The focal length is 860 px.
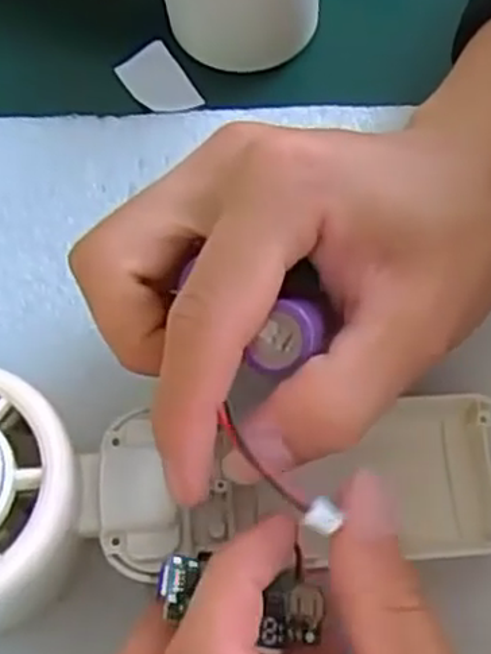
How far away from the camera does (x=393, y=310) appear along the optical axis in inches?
7.54

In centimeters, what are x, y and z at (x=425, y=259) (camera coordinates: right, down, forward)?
(4.2, -1.6, 19.7)

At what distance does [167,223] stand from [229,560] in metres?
0.076

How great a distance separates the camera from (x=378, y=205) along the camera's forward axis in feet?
0.631

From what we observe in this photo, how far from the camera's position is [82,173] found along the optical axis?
0.285 metres

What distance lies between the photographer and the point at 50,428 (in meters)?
0.199

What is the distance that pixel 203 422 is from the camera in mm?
188

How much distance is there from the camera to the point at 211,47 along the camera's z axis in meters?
0.303

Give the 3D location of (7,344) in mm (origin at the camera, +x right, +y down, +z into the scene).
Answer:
(-69, 5, 262)

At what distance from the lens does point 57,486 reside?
0.642ft

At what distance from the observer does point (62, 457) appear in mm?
197

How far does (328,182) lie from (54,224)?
11.8cm

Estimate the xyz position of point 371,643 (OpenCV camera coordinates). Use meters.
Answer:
(0.025, 0.063, 0.173)

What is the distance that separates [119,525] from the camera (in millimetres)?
210
